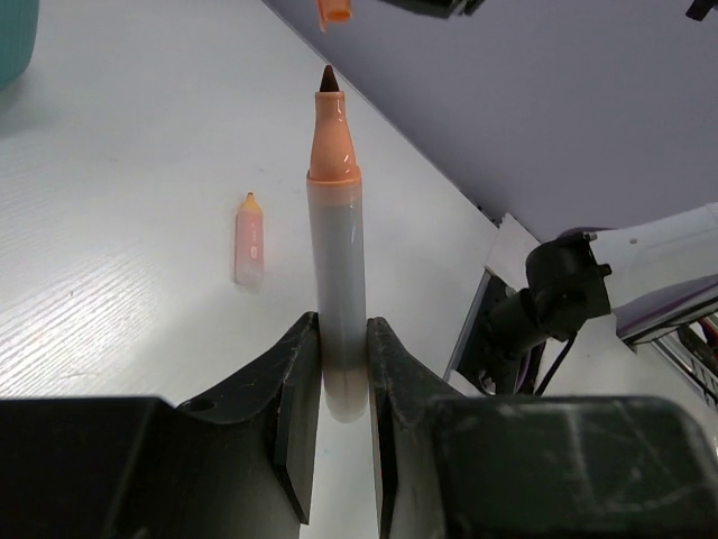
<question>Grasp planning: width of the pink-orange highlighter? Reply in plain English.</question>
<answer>Close to 2.5 cm.</answer>
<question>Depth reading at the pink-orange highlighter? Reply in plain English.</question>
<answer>Roughly 38.0 cm.</answer>
